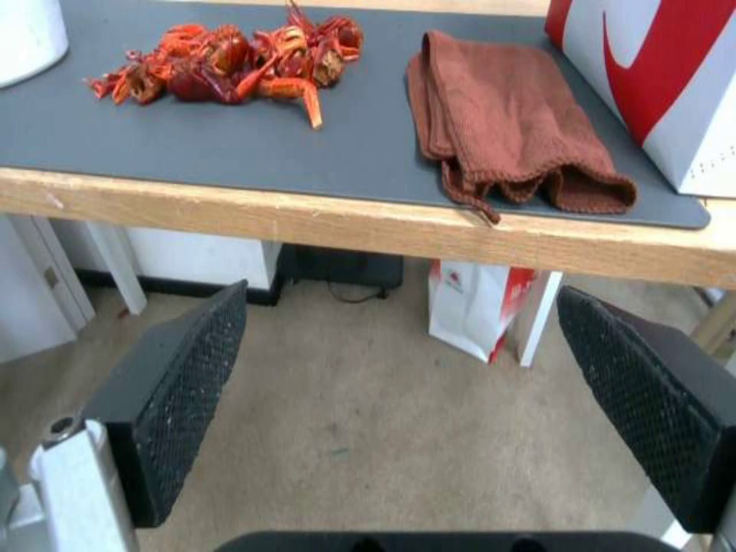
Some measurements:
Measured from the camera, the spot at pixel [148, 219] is 251 mm away.
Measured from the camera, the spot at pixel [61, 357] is 1092 mm away.
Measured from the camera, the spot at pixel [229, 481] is 881 mm away.
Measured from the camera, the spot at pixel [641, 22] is 270 mm away.
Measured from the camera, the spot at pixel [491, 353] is 1065 mm away.
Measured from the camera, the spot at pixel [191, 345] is 88 mm away.
